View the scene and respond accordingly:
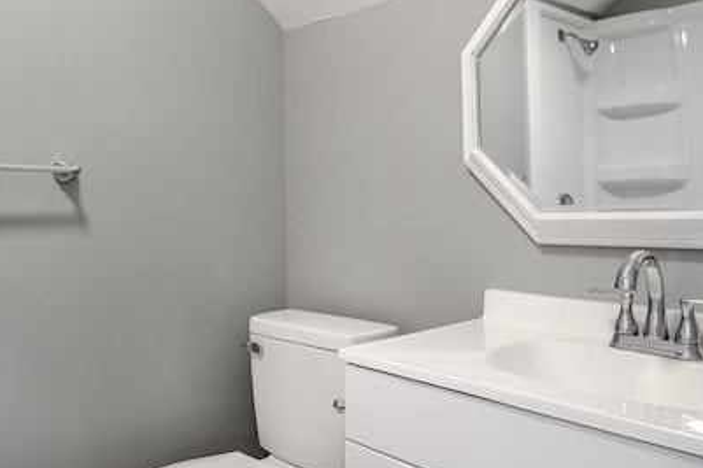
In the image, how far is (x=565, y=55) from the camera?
1.27 meters

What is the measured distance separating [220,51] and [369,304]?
35.3 inches

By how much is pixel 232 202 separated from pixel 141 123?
367mm

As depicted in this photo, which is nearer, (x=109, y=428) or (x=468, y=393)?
(x=468, y=393)

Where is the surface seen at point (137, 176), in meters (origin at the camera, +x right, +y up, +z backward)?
(-0.59, 0.16, -1.52)

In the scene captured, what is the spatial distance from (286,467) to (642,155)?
118 centimetres

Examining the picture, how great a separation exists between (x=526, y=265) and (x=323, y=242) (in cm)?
68

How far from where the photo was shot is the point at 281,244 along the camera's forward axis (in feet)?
6.19

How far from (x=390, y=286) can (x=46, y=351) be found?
2.97 ft

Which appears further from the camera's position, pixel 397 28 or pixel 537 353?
pixel 397 28

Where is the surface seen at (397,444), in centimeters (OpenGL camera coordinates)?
(8, -38, -103)

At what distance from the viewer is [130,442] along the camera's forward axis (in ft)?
4.95

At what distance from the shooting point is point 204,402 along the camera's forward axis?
167 centimetres

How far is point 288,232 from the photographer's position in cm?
189

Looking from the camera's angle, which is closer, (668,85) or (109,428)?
(668,85)

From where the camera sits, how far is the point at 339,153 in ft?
5.63

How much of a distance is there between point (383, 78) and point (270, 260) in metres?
0.70

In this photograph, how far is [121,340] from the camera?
58.4 inches

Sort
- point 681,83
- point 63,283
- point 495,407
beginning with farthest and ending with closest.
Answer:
point 63,283 → point 681,83 → point 495,407

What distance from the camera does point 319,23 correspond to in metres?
1.76

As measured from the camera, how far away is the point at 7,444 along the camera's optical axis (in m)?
1.30

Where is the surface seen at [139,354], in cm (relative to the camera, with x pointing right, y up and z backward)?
(-58, -33, -152)

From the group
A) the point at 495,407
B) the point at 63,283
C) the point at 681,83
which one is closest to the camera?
the point at 495,407
